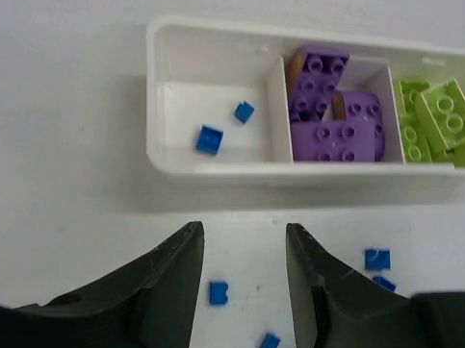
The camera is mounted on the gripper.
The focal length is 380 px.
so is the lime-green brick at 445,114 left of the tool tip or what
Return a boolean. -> false
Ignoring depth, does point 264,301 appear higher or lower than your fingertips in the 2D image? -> lower
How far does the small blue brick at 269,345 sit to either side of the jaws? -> right by 0.4 inches
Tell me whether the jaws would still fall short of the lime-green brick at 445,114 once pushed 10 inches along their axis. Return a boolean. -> false
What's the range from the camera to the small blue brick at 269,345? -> 9.8 inches
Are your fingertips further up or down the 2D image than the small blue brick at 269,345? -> up
